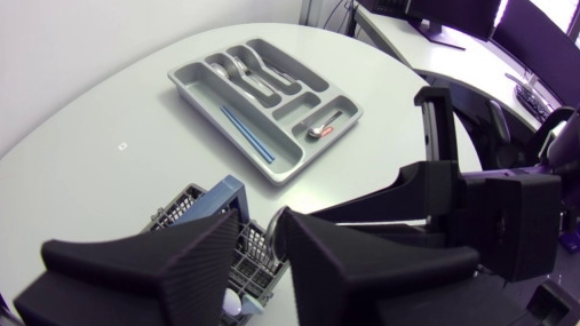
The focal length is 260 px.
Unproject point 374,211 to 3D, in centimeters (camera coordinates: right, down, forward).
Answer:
(4.6, 2.6, 13.3)

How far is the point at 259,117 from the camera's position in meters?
0.497

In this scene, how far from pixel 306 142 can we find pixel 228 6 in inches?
25.01

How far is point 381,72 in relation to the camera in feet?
2.436

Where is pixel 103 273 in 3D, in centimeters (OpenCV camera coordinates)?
(-3.4, 2.2, 3.6)

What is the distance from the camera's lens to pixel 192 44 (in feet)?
2.259

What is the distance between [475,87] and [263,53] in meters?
0.897

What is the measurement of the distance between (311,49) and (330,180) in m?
0.474

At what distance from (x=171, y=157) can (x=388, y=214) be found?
42.0cm

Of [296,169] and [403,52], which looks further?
[403,52]

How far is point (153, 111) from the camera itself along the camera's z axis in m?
0.507

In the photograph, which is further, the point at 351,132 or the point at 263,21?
the point at 263,21

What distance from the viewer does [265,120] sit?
0.488 metres

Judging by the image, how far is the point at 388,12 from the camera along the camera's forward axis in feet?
3.620

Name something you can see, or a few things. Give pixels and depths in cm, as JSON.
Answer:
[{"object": "grey plastic drawer organizer tray", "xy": [198, 79], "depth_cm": 57.2}]

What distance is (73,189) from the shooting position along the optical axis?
1.190ft

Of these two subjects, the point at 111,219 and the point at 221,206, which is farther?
the point at 111,219

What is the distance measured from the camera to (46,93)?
411mm
